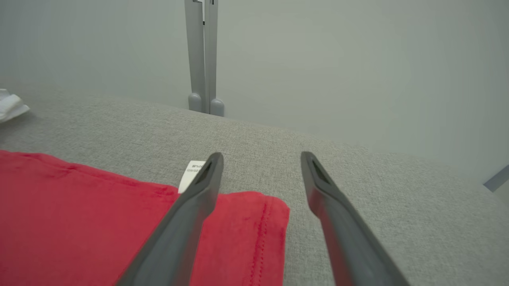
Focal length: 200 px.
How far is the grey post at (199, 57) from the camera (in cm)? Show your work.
Physical size ≈ 7.9 cm
Opposite edges: (188, 58), (217, 57)
Apparent size = √((217 - 188)² + (58 - 57)²) = 29 px
Distance = focal length × physical size / apparent size = 200 × 7.9 / 29 = 54.5 cm
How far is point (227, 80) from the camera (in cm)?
53.1
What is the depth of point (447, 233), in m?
0.177
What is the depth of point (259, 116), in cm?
58.1
